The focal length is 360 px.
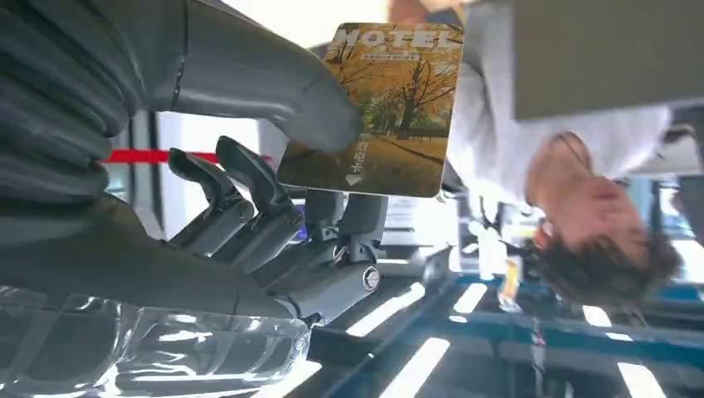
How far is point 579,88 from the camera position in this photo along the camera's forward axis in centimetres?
28.9

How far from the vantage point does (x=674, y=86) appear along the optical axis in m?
0.26

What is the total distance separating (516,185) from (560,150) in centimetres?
11.2

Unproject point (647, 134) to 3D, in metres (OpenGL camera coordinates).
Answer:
(0.639, 0.145, -0.769)

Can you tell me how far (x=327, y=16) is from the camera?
570 millimetres

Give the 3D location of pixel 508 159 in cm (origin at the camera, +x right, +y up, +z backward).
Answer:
(33.9, 9.2, -78.0)

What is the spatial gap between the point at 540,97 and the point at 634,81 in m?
0.06

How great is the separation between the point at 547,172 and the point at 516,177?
6.5cm

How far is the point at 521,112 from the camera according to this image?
307 mm

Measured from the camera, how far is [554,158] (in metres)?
0.74

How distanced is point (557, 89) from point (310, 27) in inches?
17.01

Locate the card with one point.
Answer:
[382,109]

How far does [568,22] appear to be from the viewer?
31.1 centimetres

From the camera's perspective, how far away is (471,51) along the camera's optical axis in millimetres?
758

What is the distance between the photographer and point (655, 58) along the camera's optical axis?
0.885ft
